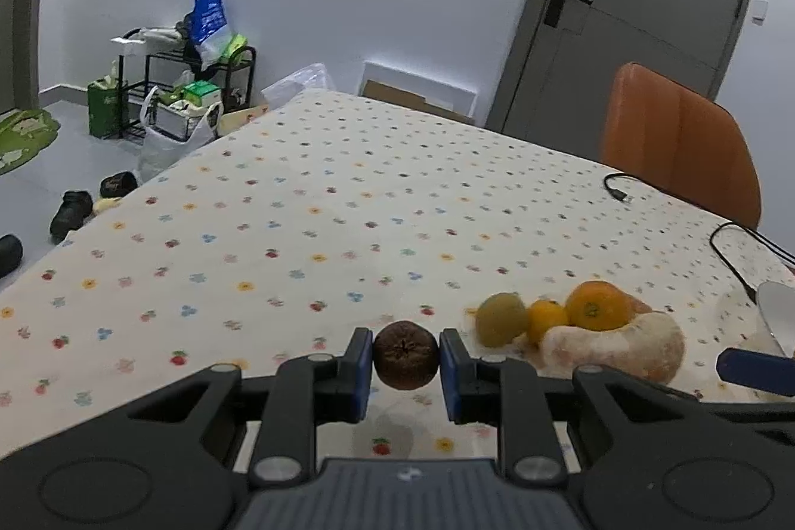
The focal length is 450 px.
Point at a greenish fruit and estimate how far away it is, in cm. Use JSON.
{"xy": [501, 316], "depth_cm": 21.3}
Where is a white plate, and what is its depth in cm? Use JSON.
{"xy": [776, 305], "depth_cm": 29.1}
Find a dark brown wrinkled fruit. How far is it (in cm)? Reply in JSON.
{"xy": [405, 348], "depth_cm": 13.7}
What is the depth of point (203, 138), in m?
1.50
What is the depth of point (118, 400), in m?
0.14
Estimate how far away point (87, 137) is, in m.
1.72
